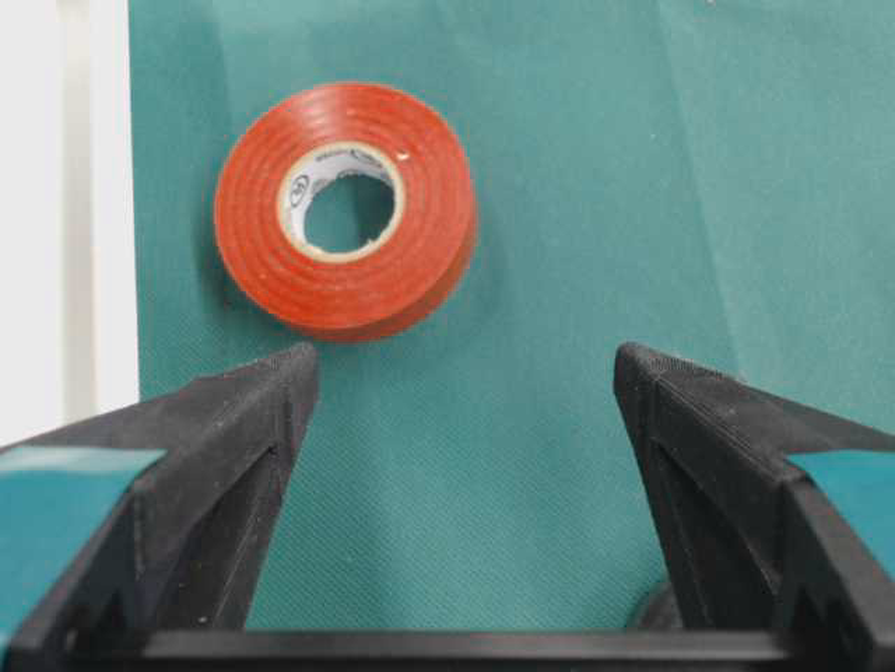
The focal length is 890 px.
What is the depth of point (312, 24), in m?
0.289
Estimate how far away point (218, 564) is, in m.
0.132
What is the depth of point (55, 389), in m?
0.265
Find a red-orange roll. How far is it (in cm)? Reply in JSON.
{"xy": [330, 132], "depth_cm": 25.6}
